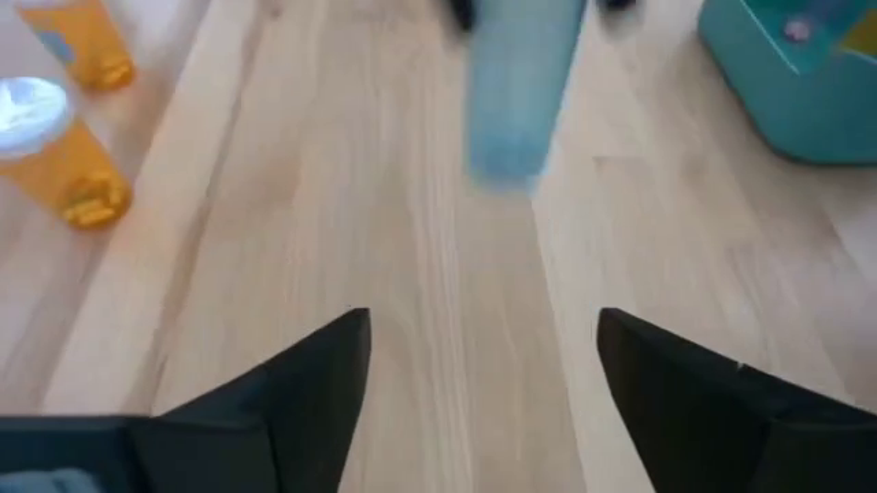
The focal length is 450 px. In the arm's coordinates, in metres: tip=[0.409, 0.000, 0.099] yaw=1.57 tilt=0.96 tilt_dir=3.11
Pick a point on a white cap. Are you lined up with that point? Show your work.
White cap: at (34, 102)
Spot straight below the gripper: (455, 426)
Gap right in the picture: about -0.191 m
Gap up in the picture: about 0.120 m
Picture right, in the arm's axes = (cos(yaw), sin(yaw)) = (cos(1.57), sin(1.57)) = (0.001, 1.000)
Picture up, in the arm's axes = (-sin(yaw), cos(yaw)) = (-1.000, 0.001)
Move = gap right * picture right + gap up * picture up = -0.191 * (0.001, 1.000) + 0.120 * (-1.000, 0.001) = (-0.120, -0.191) m
Goal = tip + move = (0.409, 0.000) + (-0.120, -0.191) = (0.289, -0.191) m
Distance to move = sqrt((-0.120)^2 + (-0.191)^2) = 0.226 m
Lined up (within 0.02 m)? 0.226 >= 0.02, so no
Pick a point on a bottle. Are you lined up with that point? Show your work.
Bottle: at (56, 162)
Spot straight below the gripper: (455, 426)
Gap right in the picture: about -0.188 m
Gap up in the picture: about 0.103 m
Picture right, in the arm's axes = (cos(yaw), sin(yaw)) = (cos(1.57), sin(1.57)) = (0.001, 1.000)
Picture up, in the arm's axes = (-sin(yaw), cos(yaw)) = (-1.000, 0.001)
Move = gap right * picture right + gap up * picture up = -0.188 * (0.001, 1.000) + 0.103 * (-1.000, 0.001) = (-0.103, -0.188) m
Goal = tip + move = (0.409, 0.000) + (-0.103, -0.188) = (0.306, -0.188) m
Distance to move = sqrt((-0.103)^2 + (-0.188)^2) = 0.214 m
Lined up (within 0.02 m)? 0.214 >= 0.02, so no
